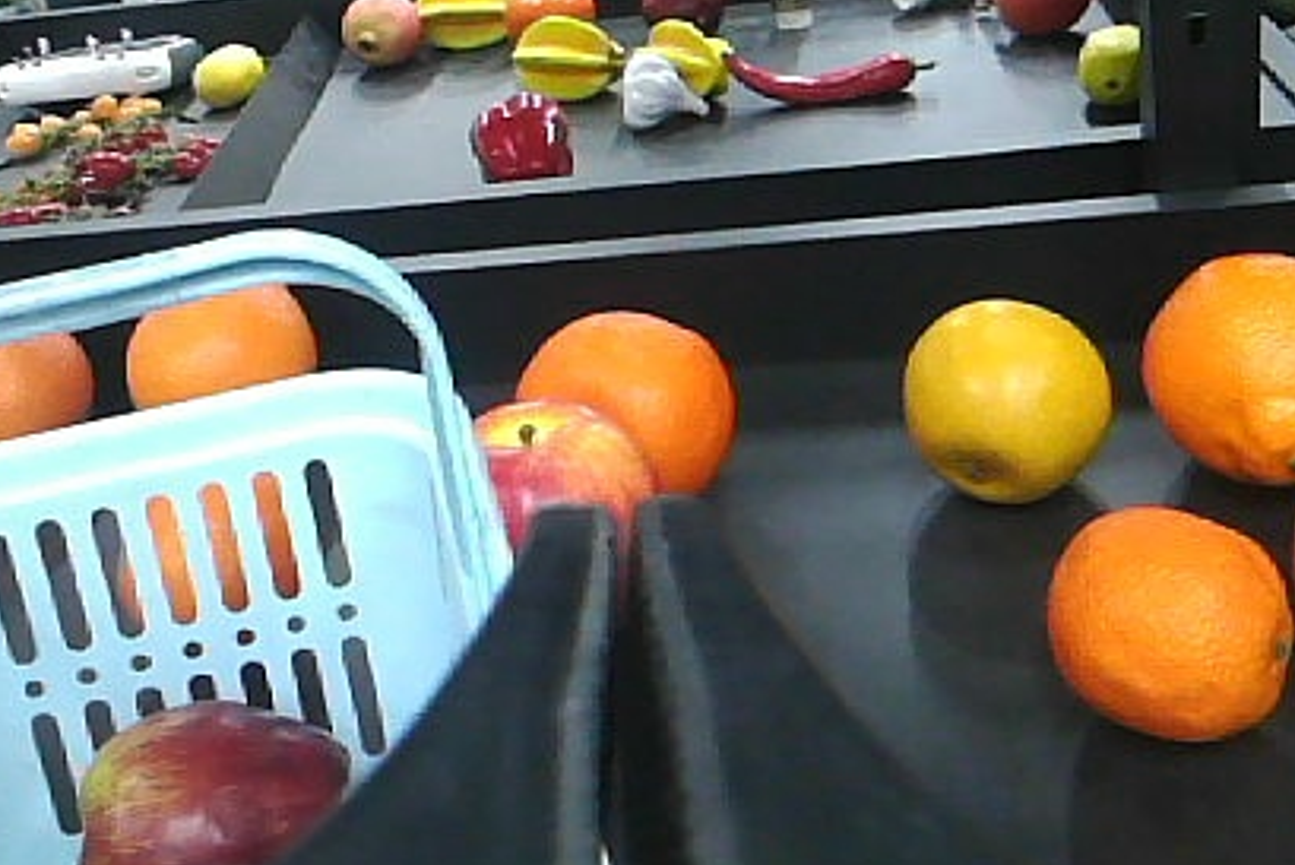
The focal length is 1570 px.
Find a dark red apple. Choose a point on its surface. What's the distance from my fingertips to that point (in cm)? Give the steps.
Where the fingertips would meet: pixel (615, 616), depth ≈ 12.0 cm
Dark red apple: pixel (220, 781), depth ≈ 45.1 cm
Ahead = object depth - fingertip depth = 45.1 - 12.0 = 33.1 cm
Right of the fingertips ≈ -11.3 cm
Down from the fingertips ≈ 12.9 cm
Total distance = √(ahead² + right² + down²) = √(33.1² + (-11.3)² + 12.9²) = 37.3 cm
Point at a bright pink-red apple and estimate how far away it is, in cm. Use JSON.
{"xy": [558, 451], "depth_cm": 59.0}
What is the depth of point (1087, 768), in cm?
51.0
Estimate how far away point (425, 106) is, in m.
1.39
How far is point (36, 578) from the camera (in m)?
0.49
